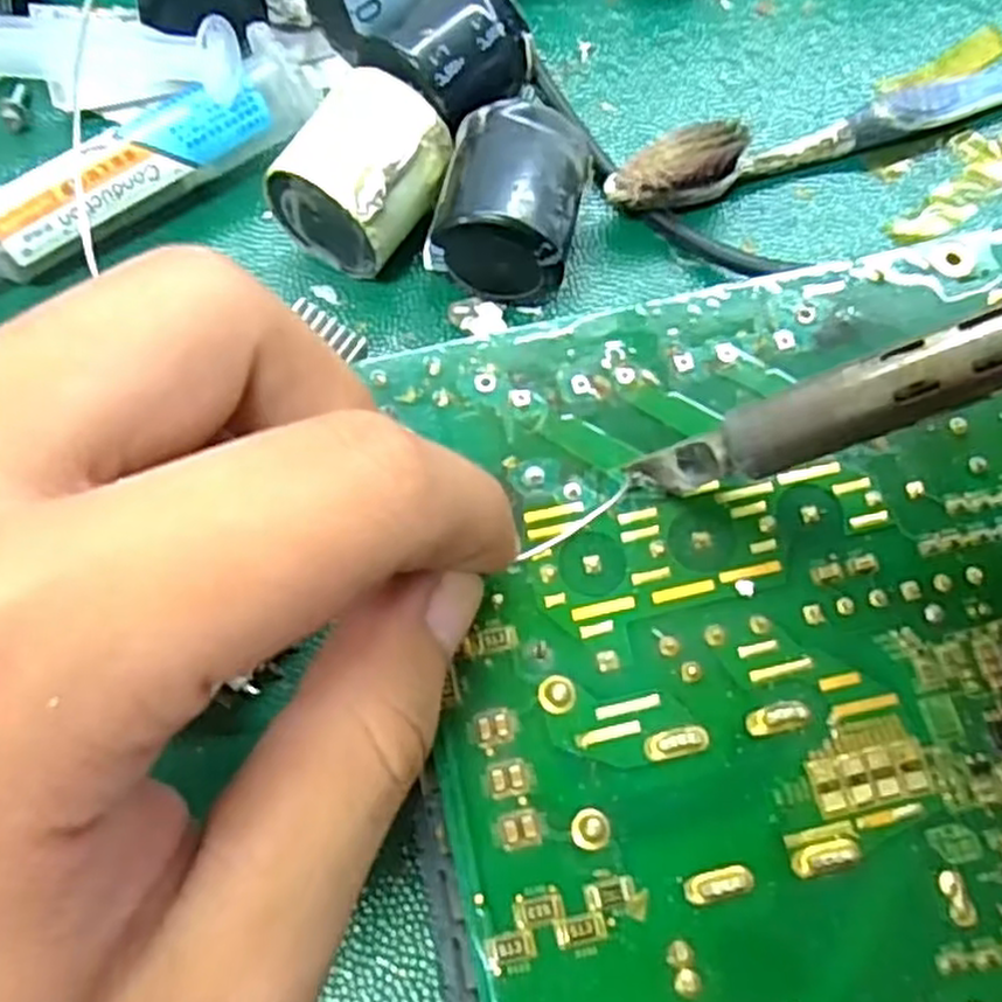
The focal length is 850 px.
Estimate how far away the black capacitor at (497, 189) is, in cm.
18.5
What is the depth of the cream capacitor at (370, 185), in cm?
18.6
